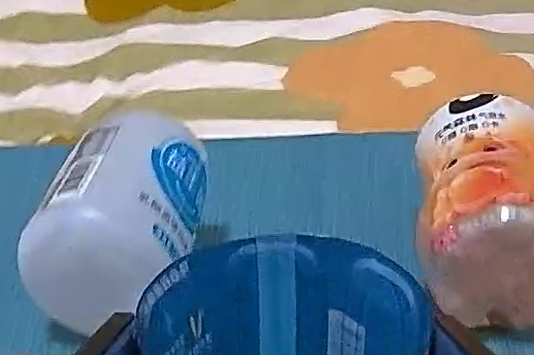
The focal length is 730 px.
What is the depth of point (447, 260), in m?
0.23
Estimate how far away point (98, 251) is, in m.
0.23
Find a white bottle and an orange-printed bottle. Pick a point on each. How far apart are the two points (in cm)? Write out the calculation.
White bottle: pixel (118, 212), depth ≈ 23.3 cm
Orange-printed bottle: pixel (496, 234), depth ≈ 22.2 cm
Gap in the image plane ≈ 12.1 cm
Depth gap = 23.3 - 22.2 = 1.1 cm
Straight-line distance = √(gap in the image plane² + depth gap²) = √(12.1² + 1.1²) = 12.1 cm
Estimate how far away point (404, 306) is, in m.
0.13
